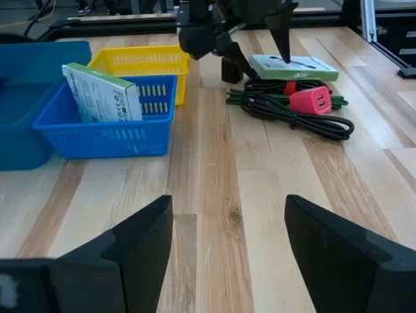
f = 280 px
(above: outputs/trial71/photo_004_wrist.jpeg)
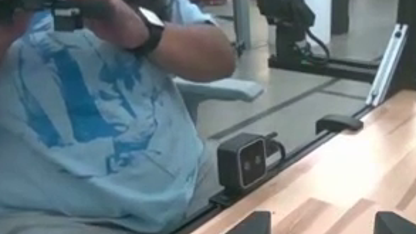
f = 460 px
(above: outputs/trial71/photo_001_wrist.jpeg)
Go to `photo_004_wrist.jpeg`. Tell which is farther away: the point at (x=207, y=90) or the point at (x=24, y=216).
the point at (x=207, y=90)
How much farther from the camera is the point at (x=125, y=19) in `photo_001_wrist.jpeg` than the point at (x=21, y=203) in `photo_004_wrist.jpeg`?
10.8 inches
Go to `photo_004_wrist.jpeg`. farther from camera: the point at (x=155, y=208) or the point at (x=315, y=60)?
the point at (x=315, y=60)
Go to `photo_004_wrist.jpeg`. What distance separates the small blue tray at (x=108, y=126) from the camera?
~11.8 inches
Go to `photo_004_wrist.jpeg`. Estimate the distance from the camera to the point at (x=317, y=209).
~3.6 inches
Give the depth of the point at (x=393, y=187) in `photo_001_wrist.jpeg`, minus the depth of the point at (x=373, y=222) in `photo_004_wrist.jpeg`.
7.5 inches
